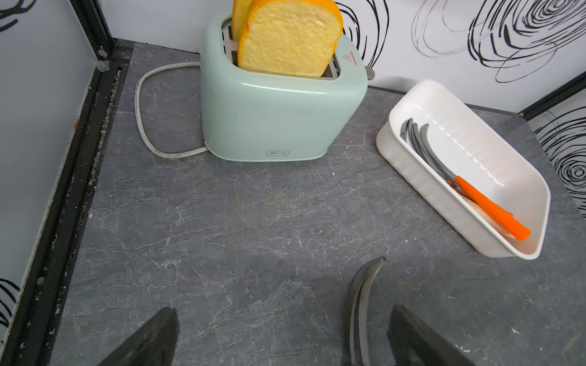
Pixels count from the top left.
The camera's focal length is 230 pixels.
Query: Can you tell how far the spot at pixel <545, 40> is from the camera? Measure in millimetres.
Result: 589 mm, roughly.
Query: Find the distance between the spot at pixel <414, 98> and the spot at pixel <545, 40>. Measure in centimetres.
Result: About 34.9 cm.
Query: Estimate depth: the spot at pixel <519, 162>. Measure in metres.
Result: The camera is 0.540 m from the spot at pixel <519, 162>.
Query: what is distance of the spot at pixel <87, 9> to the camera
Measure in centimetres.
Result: Somewhere near 36.9 cm.
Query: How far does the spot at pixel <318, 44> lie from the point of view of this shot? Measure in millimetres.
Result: Close to 254 mm.
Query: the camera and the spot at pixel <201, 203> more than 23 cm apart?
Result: yes
